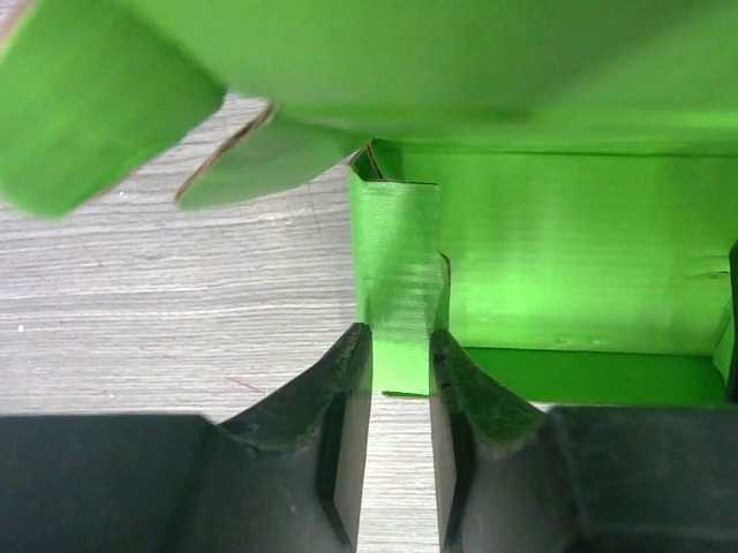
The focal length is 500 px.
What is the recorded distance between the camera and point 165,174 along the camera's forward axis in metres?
0.171

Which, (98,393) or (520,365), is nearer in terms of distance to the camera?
(520,365)

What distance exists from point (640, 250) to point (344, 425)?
0.394 feet

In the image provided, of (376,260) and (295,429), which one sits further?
(376,260)

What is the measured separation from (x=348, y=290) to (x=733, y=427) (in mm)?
155

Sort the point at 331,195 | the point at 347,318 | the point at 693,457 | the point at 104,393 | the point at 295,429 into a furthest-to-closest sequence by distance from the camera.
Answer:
the point at 104,393 → the point at 347,318 → the point at 331,195 → the point at 295,429 → the point at 693,457

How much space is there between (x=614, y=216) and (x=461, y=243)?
4.8 centimetres

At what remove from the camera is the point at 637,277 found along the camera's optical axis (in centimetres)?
15.8

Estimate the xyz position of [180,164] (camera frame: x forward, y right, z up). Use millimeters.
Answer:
(168, -61, 37)

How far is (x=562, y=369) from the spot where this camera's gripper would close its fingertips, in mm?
66

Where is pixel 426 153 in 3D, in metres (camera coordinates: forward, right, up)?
(0.150, 0.017, 0.037)

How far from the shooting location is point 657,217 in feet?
0.484

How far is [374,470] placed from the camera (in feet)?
0.757

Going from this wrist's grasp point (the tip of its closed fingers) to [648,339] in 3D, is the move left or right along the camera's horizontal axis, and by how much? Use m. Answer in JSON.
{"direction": "right", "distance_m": 0.090}

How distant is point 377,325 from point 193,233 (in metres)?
0.079

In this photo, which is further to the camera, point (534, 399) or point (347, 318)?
point (347, 318)

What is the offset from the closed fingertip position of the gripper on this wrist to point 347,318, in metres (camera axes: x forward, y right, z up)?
(0.040, -0.017, 0.003)

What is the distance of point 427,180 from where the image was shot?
154 mm

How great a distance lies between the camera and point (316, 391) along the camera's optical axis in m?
0.094

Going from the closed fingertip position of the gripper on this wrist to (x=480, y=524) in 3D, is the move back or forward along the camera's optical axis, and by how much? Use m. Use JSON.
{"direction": "back", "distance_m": 0.089}

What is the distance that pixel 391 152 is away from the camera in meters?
0.147

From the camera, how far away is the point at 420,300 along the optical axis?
13.9 cm

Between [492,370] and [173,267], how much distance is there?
0.123 meters

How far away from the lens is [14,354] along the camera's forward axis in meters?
0.226

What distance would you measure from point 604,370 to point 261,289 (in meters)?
0.127

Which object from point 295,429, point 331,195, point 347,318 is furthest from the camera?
point 347,318

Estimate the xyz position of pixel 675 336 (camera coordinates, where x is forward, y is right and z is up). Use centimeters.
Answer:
(16.6, 10.7, -2.1)
